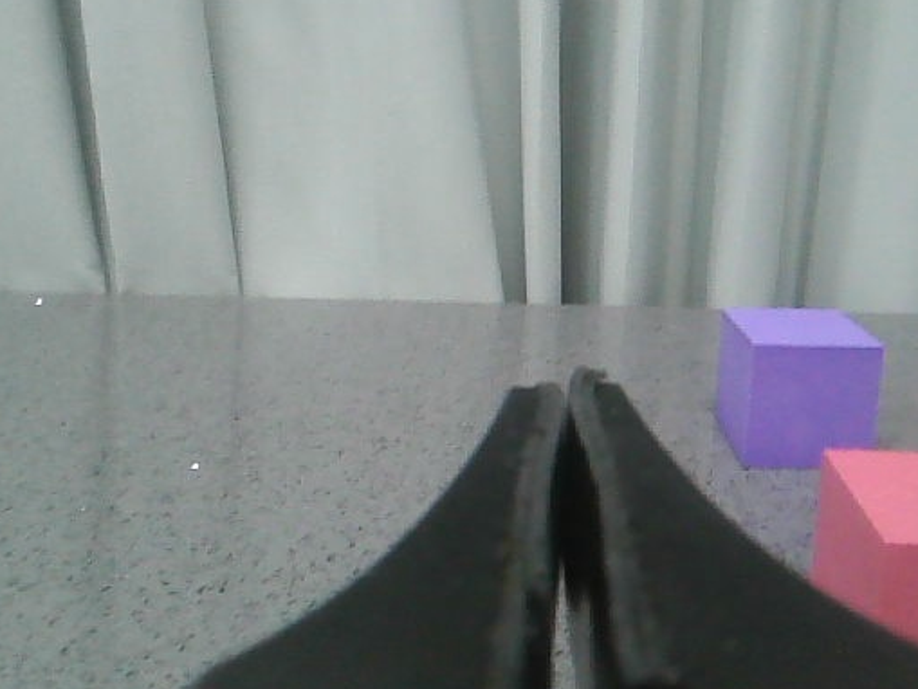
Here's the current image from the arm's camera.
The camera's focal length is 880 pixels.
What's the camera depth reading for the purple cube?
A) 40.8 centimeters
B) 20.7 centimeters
A)
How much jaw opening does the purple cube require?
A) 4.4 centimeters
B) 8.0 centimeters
B)
